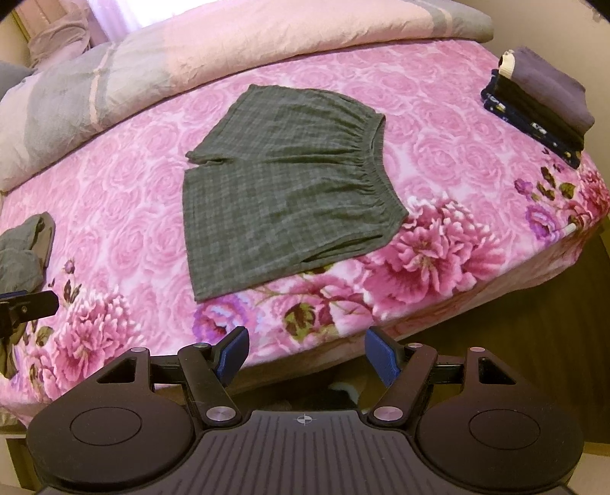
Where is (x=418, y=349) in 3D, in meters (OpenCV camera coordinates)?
(0.039, 0.030, 0.091)

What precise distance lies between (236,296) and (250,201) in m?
0.17

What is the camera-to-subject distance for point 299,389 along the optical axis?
814mm

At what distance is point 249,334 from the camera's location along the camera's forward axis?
1.312 ft

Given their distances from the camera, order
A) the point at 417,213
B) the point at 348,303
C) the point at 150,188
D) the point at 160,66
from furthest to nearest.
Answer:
the point at 160,66 → the point at 150,188 → the point at 417,213 → the point at 348,303

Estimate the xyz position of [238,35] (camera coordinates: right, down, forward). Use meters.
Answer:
(-0.197, -0.664, 0.609)

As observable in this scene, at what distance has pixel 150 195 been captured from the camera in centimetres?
52.2

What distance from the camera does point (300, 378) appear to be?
826 mm

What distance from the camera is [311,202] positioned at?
467 millimetres

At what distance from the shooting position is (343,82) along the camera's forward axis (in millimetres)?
614

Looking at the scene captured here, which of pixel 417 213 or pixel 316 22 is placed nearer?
pixel 417 213

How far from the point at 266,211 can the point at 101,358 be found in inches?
15.87

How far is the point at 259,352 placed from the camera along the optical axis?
0.39 metres

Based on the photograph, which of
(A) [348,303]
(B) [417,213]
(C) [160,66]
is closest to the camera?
(A) [348,303]

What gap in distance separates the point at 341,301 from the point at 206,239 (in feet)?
0.81

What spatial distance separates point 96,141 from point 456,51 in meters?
1.21

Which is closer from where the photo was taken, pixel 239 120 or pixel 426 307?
pixel 426 307

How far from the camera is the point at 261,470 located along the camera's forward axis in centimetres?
4.1

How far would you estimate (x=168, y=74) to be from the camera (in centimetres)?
59.8

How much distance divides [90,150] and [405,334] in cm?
98.2

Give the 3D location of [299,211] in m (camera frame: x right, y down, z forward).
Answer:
(-0.010, -0.088, 0.463)

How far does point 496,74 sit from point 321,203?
66.2 centimetres

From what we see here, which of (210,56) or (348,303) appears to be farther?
(210,56)
